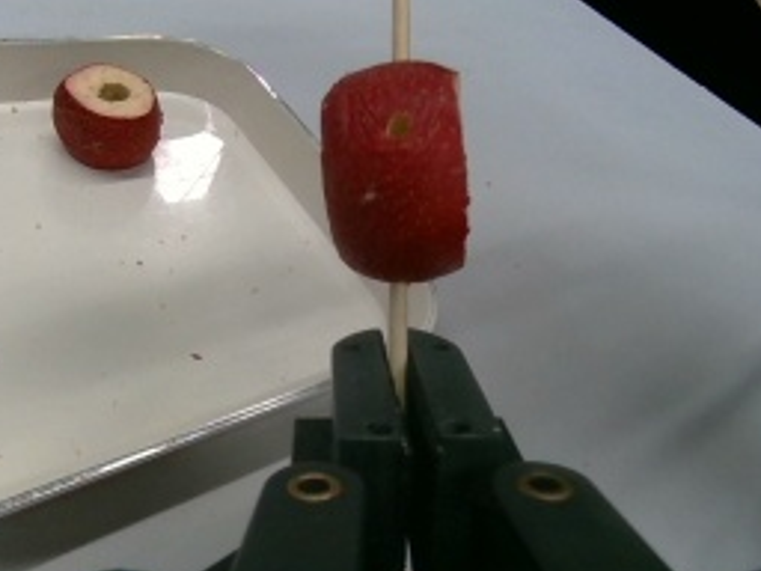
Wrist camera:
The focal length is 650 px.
How far should the jaws open to grab the red cored fruit slice at (108, 111) in centimeters?
The red cored fruit slice at (108, 111): about 3.0cm.
Can you tell me whether the shallow silver-rimmed white tray or the red cored fruit slice at (108, 111) is closer to the camera?
The shallow silver-rimmed white tray is the nearer one.
